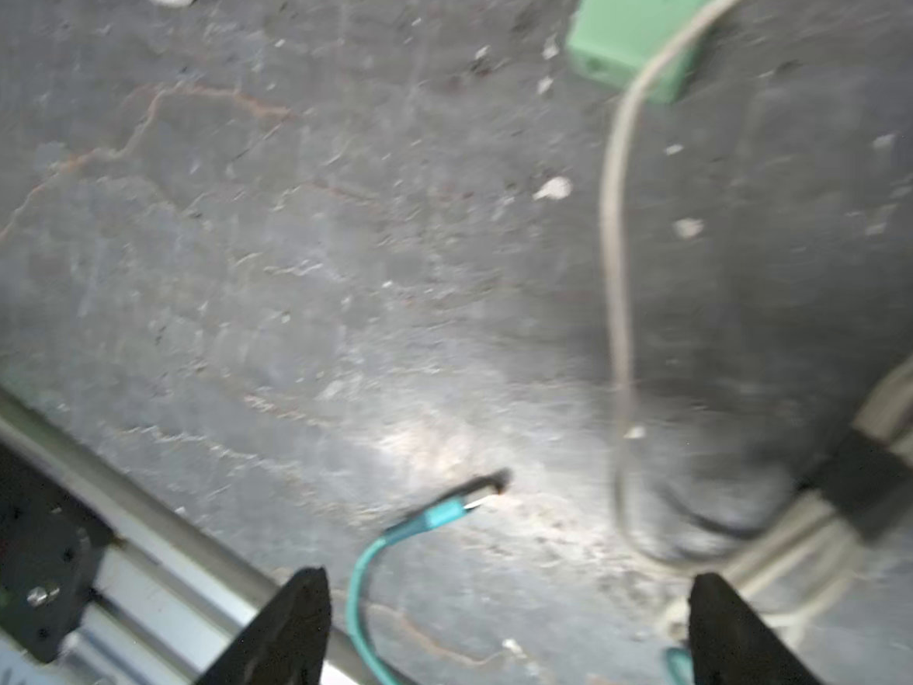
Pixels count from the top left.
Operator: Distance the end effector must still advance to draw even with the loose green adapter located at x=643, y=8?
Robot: 12.4 cm
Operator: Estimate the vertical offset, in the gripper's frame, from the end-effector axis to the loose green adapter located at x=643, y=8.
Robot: up 9.0 cm
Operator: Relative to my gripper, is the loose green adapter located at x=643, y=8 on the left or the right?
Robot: right
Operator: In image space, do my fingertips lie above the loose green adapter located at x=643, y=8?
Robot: no
